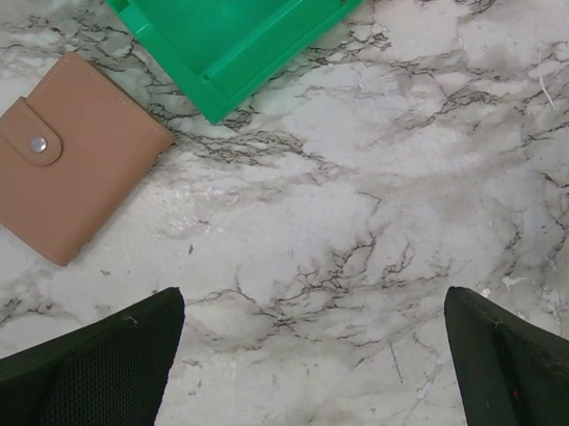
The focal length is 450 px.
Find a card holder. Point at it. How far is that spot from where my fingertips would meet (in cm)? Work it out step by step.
Where the fingertips would meet: at (314, 296), depth ≈ 14.9 cm
Card holder: at (67, 157), depth ≈ 25.9 cm
Ahead = object depth - fingertip depth = 25.9 - 14.9 = 11.0 cm
Right of the fingertips ≈ -14.9 cm
Down from the fingertips ≈ -6.7 cm
Total distance = √(ahead² + right² + down²) = √(11.0² + (-14.9)² + (-6.7)²) = 19.7 cm
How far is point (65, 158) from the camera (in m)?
0.259
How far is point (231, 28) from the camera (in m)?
0.285
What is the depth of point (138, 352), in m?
0.113
